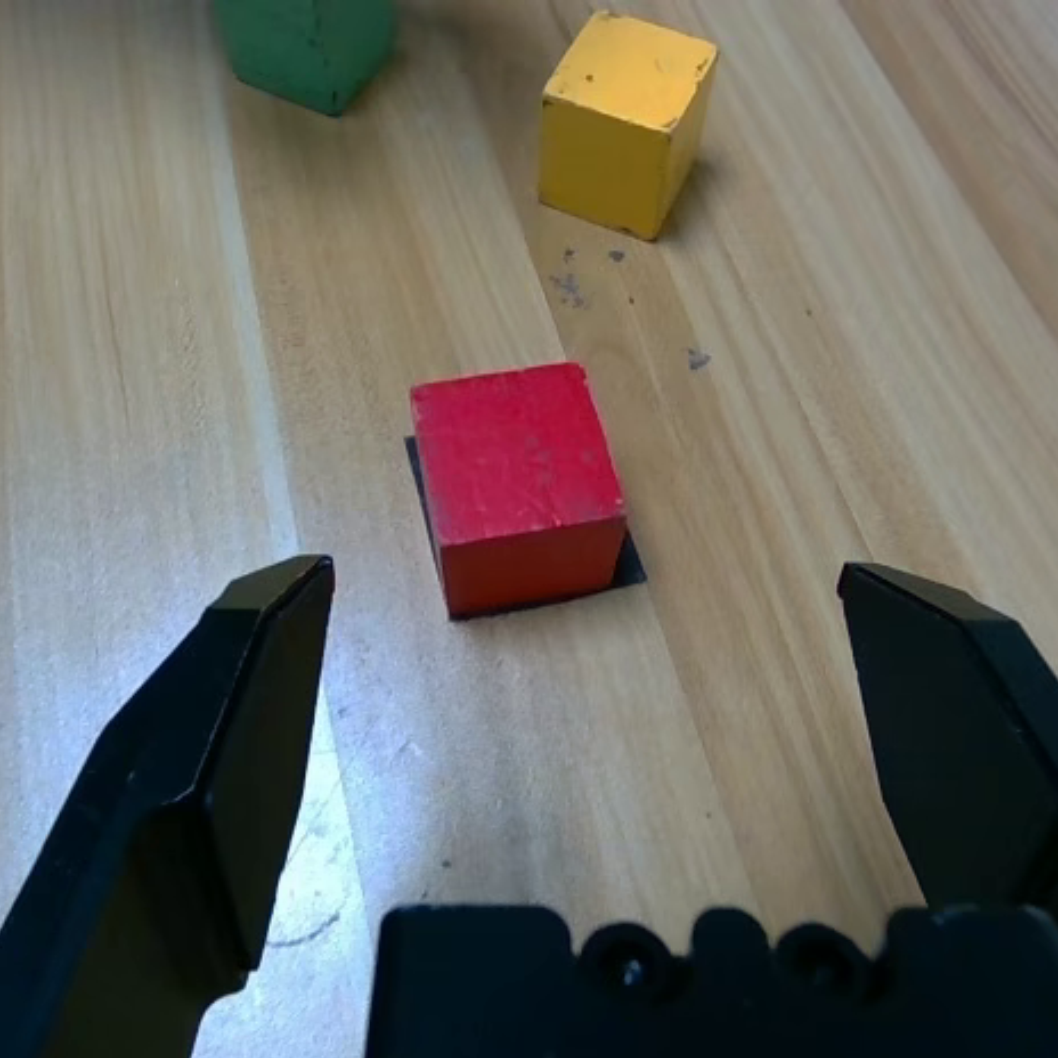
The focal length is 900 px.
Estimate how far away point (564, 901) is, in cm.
18.6
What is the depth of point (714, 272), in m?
0.261
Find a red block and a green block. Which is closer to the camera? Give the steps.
Red block: at (521, 489), depth ≈ 18.4 cm
Green block: at (308, 51), depth ≈ 26.8 cm
Depths: 18.4 < 26.8
Answer: red block
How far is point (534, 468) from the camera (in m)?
0.186
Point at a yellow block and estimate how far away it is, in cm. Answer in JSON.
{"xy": [628, 90], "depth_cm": 23.8}
